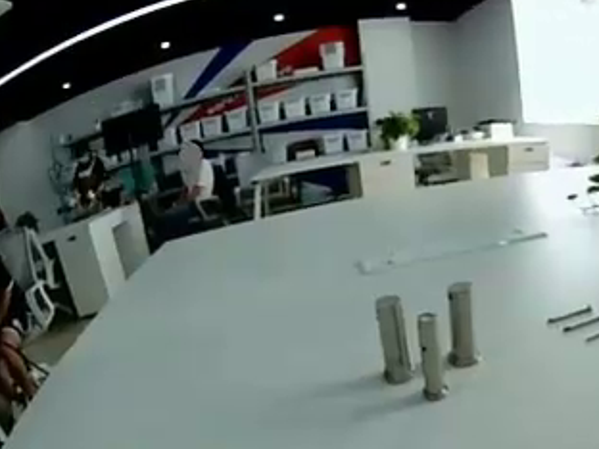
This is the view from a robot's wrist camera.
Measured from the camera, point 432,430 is 0.2 meters away.
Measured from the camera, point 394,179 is 2.9 meters away.
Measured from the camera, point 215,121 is 5.2 meters away.
